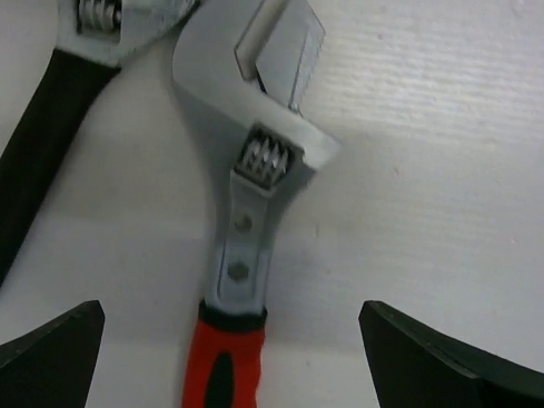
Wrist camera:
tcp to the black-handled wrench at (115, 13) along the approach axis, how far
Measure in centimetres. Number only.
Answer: 7.7
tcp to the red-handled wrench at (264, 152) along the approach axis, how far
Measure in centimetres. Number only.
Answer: 4.7
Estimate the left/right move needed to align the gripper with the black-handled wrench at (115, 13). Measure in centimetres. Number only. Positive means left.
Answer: +3.9
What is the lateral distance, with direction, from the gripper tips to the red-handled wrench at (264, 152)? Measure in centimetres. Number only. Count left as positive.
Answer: -1.3
